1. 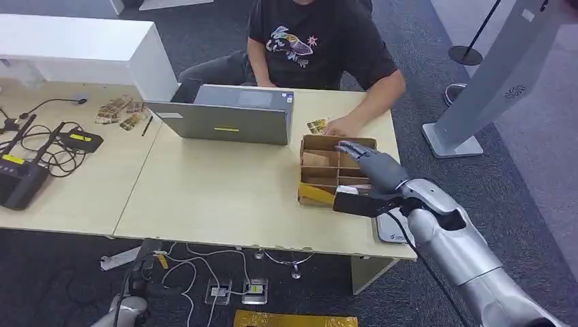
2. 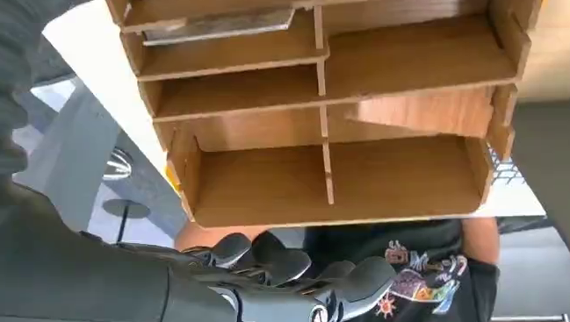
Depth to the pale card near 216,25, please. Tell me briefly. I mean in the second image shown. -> About 7.4in from the camera.
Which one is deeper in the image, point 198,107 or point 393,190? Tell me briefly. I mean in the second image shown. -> Point 393,190, by depth.
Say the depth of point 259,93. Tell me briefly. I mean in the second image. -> 8.6in from the camera.
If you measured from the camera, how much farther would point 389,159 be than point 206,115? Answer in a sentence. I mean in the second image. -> I'd say 2.0in.
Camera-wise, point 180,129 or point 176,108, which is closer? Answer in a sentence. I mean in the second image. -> Pretty sure it's point 176,108.
